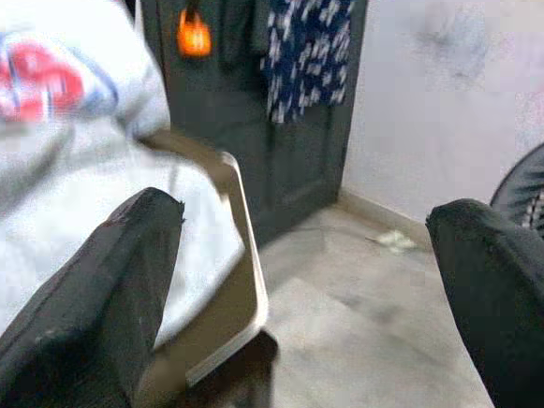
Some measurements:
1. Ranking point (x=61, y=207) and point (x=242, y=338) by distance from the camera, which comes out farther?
point (x=242, y=338)
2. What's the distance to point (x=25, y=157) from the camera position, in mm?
283 millimeters
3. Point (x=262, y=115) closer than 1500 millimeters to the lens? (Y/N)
Y
